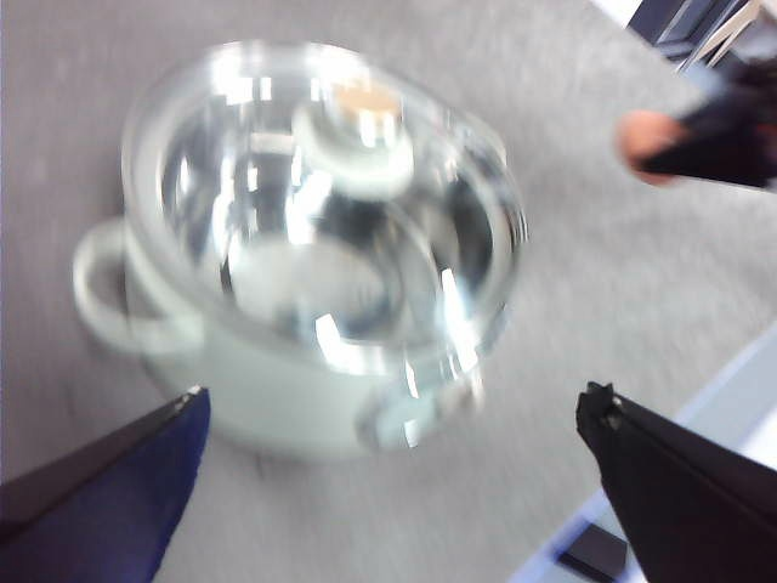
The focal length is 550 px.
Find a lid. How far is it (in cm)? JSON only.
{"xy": [384, 248], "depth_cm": 45.7}
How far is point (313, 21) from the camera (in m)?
0.676
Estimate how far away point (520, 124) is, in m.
0.683
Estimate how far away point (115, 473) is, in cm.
9.3
